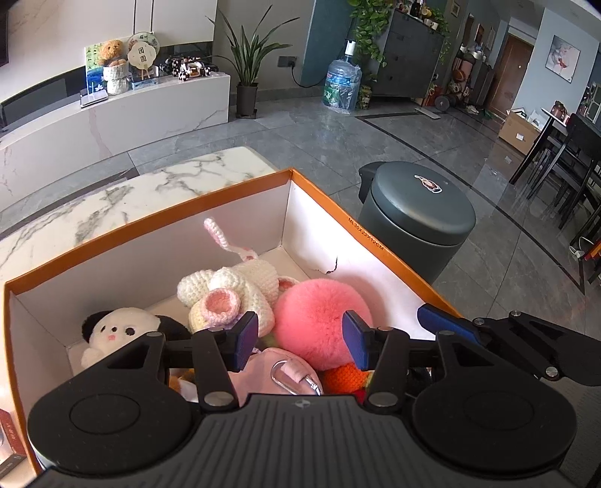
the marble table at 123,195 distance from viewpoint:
37.9 cm
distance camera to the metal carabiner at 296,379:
17.4 cm
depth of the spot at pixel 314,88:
206.8 cm
